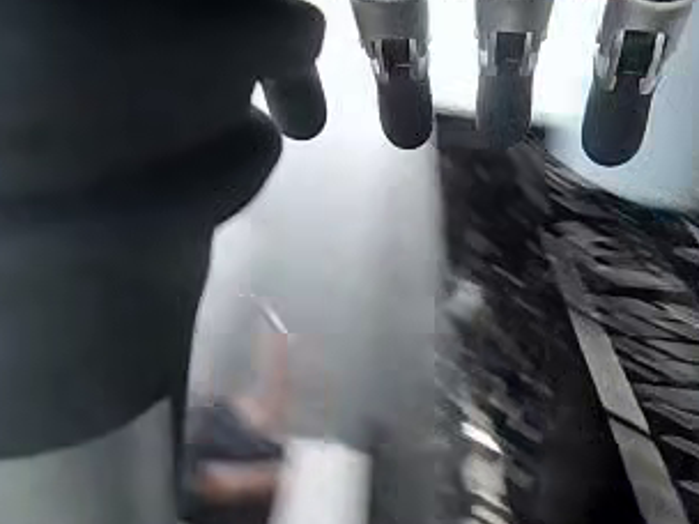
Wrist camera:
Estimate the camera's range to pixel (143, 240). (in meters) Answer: ~0.063 m.
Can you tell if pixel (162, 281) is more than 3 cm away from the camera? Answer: Yes.
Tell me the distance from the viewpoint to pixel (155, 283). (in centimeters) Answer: ~6.6 cm.
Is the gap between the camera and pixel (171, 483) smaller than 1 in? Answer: No.
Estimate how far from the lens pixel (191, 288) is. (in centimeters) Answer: ~7.2 cm.
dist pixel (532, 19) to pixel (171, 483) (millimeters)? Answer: ~108 mm.
